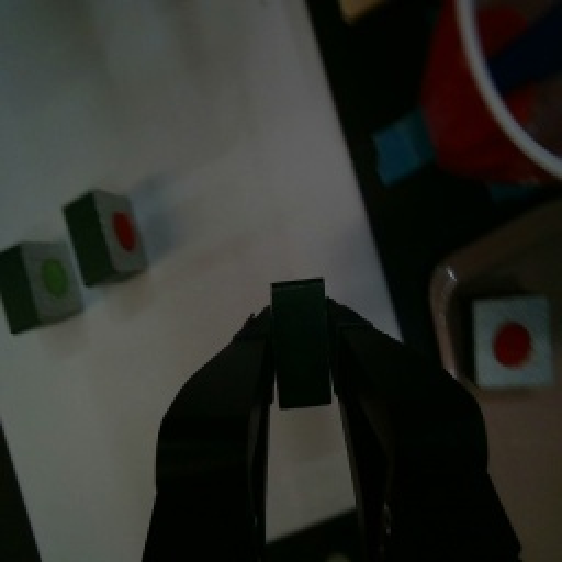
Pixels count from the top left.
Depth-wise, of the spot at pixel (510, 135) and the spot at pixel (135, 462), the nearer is the spot at pixel (510, 135).
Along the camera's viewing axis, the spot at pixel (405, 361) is 9.1 cm out.
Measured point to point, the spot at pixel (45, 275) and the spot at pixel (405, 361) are 21.3 cm apart.
